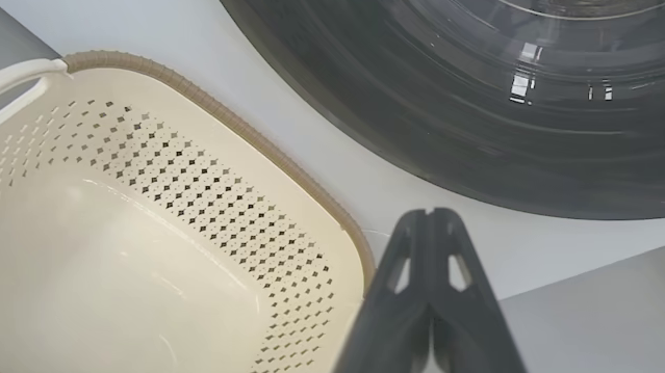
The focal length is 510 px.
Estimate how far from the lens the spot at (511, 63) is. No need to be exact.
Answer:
31 cm
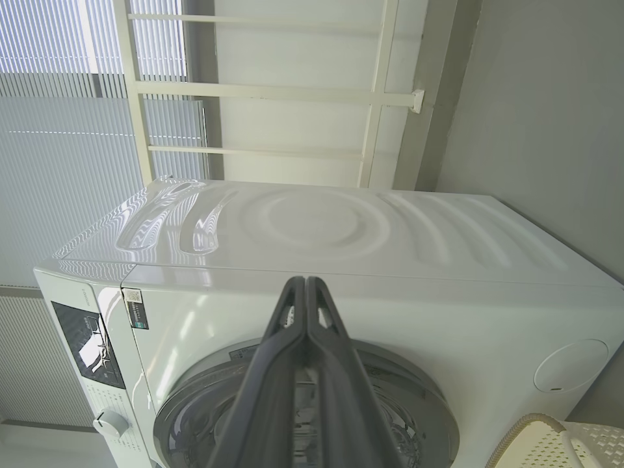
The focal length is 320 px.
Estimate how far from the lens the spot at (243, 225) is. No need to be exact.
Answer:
50 cm
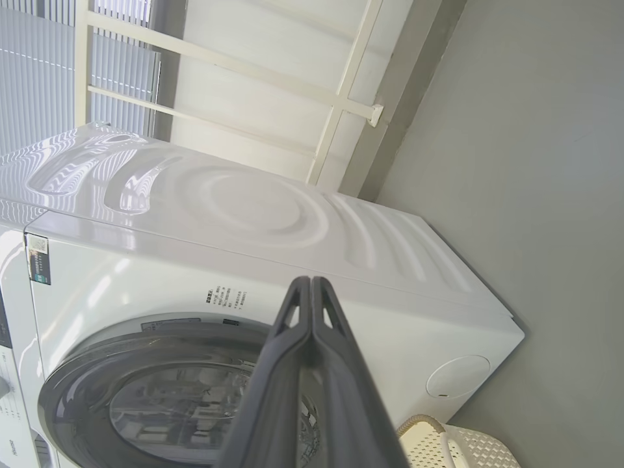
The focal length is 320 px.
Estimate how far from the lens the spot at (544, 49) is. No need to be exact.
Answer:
53 cm
